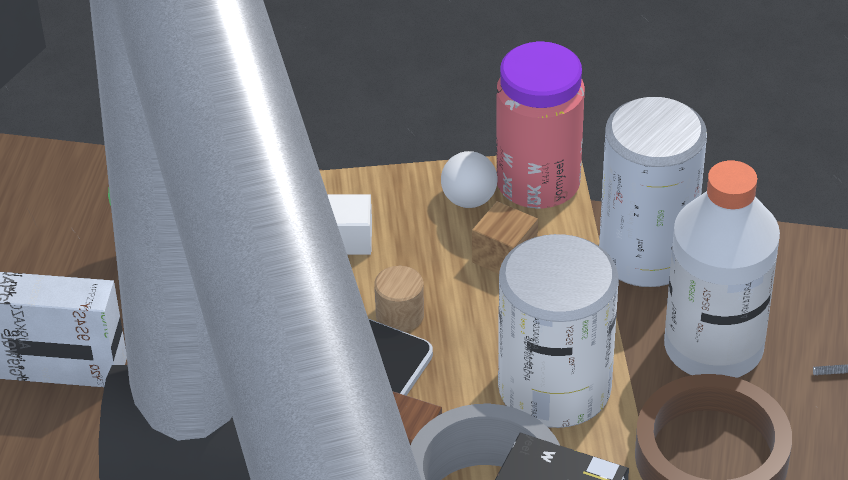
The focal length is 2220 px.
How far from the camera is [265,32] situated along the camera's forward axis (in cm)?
102.2

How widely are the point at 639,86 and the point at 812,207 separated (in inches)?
12.10

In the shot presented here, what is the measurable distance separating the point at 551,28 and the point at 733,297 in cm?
167.1

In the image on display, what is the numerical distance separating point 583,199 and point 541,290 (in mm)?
223

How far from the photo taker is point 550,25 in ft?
9.969

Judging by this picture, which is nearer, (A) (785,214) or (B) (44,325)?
(B) (44,325)

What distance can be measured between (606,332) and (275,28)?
68.23 inches

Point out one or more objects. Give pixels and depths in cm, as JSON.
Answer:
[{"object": "ball", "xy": [469, 179], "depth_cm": 154.0}]

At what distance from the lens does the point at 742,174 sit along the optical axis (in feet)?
4.485

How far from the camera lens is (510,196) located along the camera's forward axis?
156.1cm

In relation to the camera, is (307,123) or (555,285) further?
(307,123)

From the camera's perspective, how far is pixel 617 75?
116.69 inches

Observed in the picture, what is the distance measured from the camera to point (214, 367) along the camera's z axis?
3.993ft

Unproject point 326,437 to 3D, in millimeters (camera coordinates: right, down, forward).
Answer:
(-40, 81, 908)

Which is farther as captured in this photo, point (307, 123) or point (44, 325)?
point (307, 123)

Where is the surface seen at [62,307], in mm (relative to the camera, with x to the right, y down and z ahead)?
(-229, 43, 1406)

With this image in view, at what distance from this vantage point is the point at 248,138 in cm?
97.7

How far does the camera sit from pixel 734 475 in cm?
139.7
